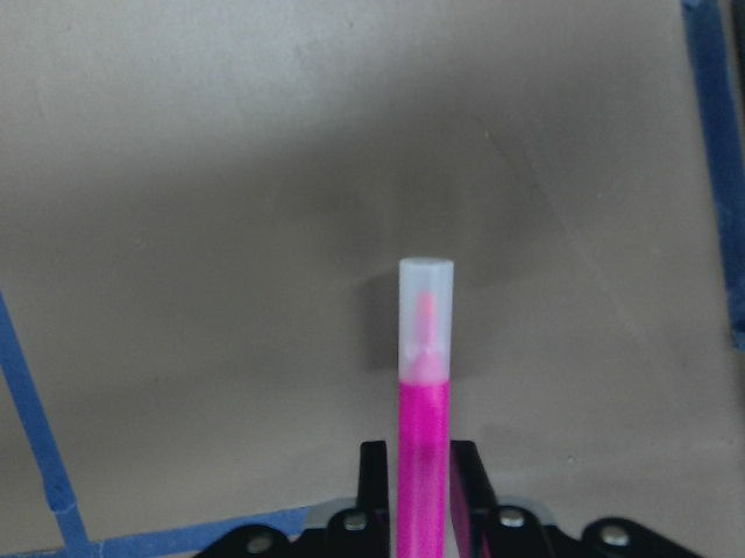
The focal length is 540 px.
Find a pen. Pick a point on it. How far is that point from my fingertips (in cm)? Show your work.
Where the fingertips would meet: at (417, 474), depth ≈ 16.0 cm
Pen: at (425, 395), depth ≈ 16.0 cm
Ahead = object depth - fingertip depth = 16.0 - 16.0 = 0.0 cm
Right of the fingertips ≈ 0.2 cm
Down from the fingertips ≈ -2.3 cm
Total distance = sqrt(ahead^2 + right^2 + down^2) = sqrt(0.0^2 + 0.2^2 + (-2.3)^2) = 2.3 cm
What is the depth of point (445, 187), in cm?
16.2
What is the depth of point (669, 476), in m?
0.170
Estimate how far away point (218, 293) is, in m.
0.175
